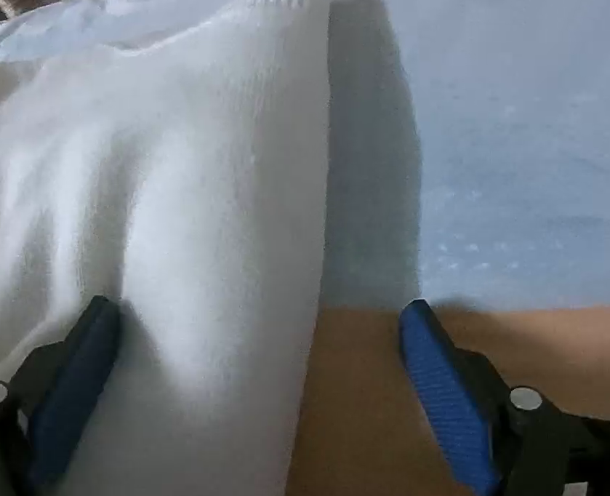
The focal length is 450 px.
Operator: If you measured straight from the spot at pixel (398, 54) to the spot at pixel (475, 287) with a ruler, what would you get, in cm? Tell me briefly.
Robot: It comes to 10.2 cm.
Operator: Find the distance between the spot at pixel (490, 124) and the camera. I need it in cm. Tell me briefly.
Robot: Maybe 14.4 cm.
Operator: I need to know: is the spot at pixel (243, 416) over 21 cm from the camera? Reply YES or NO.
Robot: NO
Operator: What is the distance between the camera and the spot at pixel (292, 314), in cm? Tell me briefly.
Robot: It's roughly 11.1 cm from the lens.
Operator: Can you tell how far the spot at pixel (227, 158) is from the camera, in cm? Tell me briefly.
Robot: About 11.7 cm from the camera.
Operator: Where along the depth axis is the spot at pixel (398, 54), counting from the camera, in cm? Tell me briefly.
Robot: 16.9 cm, roughly.
